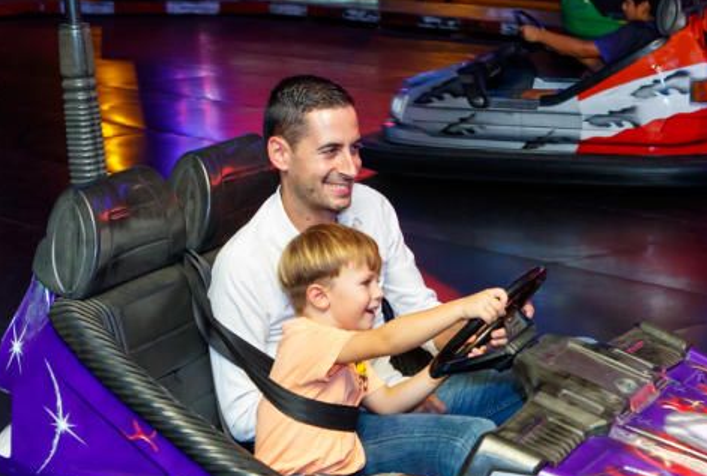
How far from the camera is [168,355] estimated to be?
12.0 ft

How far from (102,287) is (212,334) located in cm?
24

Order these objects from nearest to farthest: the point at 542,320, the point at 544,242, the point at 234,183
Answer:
the point at 234,183
the point at 542,320
the point at 544,242

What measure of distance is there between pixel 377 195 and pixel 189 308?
519 millimetres

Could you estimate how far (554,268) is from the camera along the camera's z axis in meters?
6.83

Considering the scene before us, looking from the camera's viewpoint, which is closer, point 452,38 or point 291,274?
point 291,274

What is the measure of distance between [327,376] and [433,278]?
334cm

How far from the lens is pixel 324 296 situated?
10.8ft

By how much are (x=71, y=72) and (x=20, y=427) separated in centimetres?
104

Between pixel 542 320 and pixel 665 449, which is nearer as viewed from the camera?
pixel 665 449

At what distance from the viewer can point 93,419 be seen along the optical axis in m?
3.43

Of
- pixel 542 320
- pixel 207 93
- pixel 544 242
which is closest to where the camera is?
pixel 542 320

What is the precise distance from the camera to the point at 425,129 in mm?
8728

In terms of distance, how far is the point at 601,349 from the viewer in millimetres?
3565

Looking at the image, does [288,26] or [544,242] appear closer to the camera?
[544,242]

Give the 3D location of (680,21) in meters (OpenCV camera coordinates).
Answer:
(1.53, -1.01, 8.27)

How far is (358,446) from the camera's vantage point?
3.40 metres

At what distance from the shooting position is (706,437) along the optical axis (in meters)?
3.23

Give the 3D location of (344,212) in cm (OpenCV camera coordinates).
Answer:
(-2, -6, 388)

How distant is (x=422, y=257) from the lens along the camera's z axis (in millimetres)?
7074

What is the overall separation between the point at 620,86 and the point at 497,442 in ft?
17.9

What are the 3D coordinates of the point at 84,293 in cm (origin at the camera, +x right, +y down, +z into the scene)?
(-53, 11, 351)

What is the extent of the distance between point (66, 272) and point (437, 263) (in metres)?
3.56
